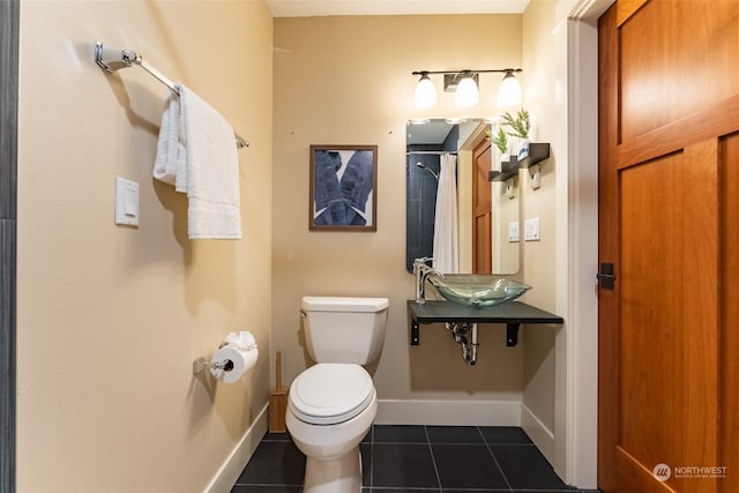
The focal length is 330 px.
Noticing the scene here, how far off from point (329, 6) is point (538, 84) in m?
1.23

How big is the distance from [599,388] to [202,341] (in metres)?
1.60

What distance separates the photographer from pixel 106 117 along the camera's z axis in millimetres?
788

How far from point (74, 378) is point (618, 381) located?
1745 millimetres

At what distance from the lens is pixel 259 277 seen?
177 cm

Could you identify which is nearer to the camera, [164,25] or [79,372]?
[79,372]

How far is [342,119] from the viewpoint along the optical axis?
196 cm

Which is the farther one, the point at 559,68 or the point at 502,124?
the point at 502,124

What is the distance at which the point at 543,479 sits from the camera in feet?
4.84

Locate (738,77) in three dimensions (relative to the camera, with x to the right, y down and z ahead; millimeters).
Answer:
(981, -448, 878)

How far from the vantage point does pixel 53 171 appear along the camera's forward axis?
65cm

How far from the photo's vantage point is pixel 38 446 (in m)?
0.63

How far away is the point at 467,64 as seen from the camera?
6.34ft

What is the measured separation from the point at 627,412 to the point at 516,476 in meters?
0.57

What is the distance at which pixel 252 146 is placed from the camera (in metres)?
1.68

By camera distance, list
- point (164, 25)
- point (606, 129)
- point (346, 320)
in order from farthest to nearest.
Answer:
1. point (346, 320)
2. point (606, 129)
3. point (164, 25)

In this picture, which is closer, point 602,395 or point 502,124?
point 602,395

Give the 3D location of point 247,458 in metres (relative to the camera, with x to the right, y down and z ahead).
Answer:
(-0.59, 1.02, 1.59)

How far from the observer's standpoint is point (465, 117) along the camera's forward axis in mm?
1939

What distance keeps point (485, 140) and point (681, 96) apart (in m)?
0.95

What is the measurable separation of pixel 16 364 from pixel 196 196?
0.50 m

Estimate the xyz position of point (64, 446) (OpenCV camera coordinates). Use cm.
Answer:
(-63, 41, 68)

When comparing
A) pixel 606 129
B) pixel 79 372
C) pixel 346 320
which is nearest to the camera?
pixel 79 372
